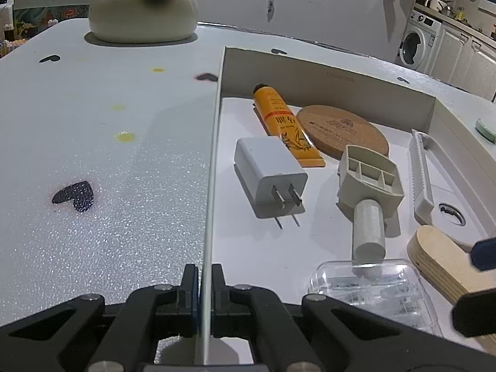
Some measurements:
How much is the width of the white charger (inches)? 1.6
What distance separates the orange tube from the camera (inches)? 10.9
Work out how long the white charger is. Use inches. 2.3
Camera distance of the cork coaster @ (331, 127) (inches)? 11.6
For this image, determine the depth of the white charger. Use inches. 8.1
